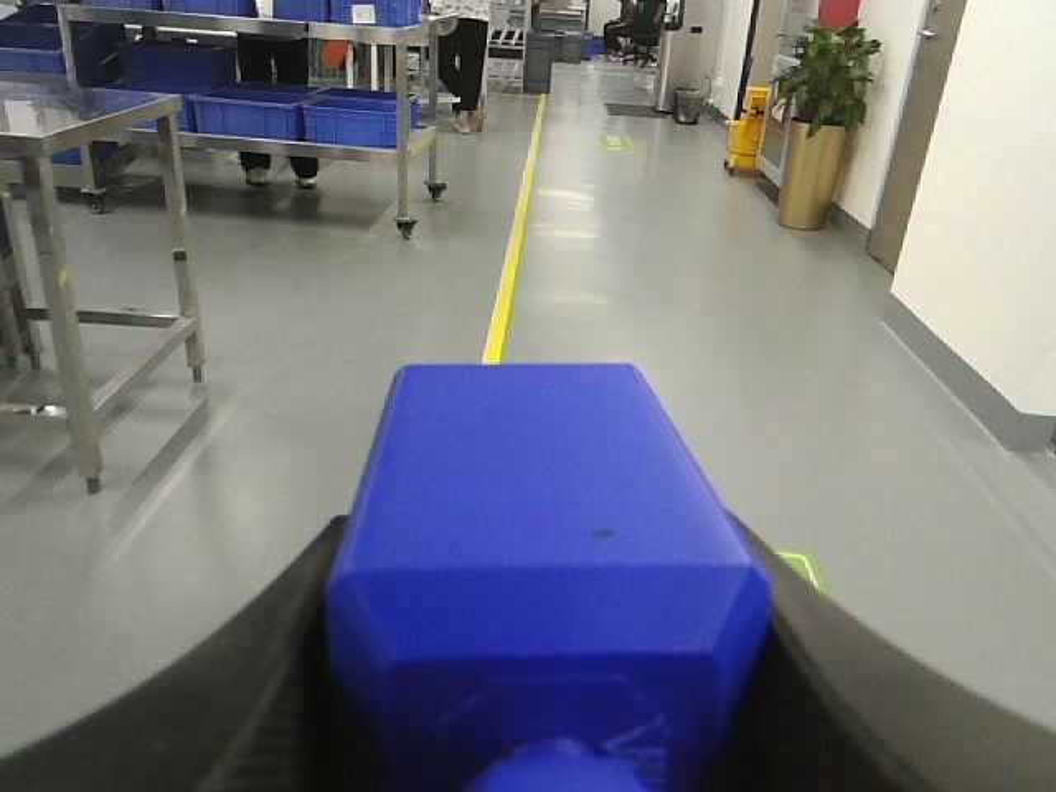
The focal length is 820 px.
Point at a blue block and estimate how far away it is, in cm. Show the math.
Pixel: (545, 578)
Edges: (330, 578), (766, 578)
Apparent size = 766 − 330 = 436 px
Physical size ≈ 4.6 cm
Depth = focal length × physical size / apparent size = 820 × 4.6 / 436 = 8.7 cm
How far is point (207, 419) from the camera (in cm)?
211.7
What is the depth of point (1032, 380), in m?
2.221
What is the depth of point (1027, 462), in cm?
220.9
